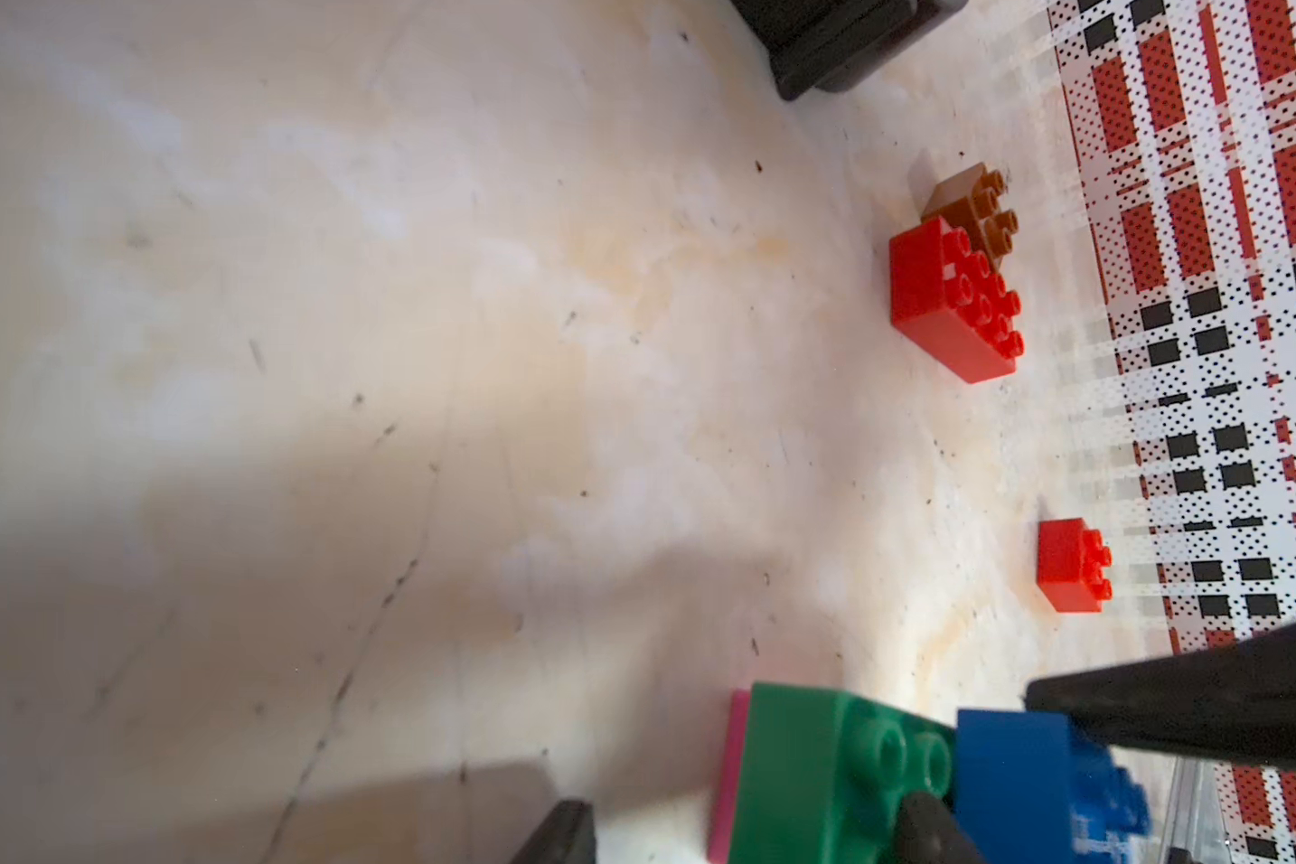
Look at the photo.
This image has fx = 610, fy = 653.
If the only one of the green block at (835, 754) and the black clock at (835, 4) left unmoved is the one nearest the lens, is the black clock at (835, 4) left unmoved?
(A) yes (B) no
(B) no
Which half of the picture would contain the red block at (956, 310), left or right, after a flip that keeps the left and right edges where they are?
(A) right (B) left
(A) right
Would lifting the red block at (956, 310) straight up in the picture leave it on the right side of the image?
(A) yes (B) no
(A) yes
